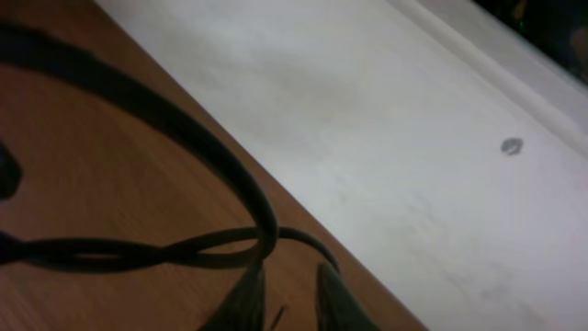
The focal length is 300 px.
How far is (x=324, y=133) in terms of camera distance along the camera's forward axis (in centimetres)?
43.7

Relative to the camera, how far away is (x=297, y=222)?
0.545m

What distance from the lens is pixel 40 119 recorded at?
479 millimetres

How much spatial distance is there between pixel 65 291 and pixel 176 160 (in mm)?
243

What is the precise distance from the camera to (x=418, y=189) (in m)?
0.386

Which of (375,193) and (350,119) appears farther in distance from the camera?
(375,193)

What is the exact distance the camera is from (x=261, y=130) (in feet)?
1.735

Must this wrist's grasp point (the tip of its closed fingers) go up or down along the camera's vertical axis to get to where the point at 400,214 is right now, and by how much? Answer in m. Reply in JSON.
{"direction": "down", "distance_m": 0.036}

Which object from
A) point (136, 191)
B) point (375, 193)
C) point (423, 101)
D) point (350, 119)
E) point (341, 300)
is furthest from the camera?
point (136, 191)

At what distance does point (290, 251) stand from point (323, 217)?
0.286ft

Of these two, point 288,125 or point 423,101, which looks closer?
point 423,101

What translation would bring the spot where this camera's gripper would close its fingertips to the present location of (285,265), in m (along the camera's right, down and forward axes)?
(-0.010, 0.132, 0.401)

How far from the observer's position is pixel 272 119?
1.622 feet

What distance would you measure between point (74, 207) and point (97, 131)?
0.459 ft

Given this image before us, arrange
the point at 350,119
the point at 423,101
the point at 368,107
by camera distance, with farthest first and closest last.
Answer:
1. the point at 350,119
2. the point at 368,107
3. the point at 423,101

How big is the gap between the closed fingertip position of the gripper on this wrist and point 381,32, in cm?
29.3

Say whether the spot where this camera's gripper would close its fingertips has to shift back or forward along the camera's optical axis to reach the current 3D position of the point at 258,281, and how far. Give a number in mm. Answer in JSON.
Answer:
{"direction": "back", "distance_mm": 17}

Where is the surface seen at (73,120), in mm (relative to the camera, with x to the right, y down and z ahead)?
(-368, -74, 497)

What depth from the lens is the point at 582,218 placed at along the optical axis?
0.935 ft

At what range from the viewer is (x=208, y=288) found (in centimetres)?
43.5

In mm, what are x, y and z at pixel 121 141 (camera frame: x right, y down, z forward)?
(-292, -41, 510)

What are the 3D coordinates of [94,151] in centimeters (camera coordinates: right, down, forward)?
(-32.1, -2.2, 48.2)

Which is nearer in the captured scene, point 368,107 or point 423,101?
point 423,101

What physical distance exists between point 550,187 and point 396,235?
0.689 feet

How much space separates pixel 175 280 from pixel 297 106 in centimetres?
30.8

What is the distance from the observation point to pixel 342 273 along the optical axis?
0.524 meters

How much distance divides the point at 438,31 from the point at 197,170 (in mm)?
418
